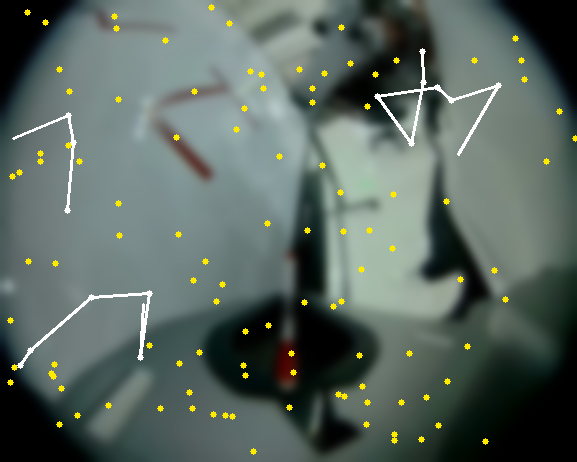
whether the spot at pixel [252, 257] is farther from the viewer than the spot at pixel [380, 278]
No
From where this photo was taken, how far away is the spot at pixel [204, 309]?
71 mm
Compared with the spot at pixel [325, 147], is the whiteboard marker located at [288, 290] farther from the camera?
No
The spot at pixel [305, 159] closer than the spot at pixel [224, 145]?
No
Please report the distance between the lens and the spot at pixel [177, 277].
63 mm
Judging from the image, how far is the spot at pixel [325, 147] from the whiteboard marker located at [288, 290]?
3110 mm
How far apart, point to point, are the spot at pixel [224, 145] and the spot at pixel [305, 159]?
305 mm
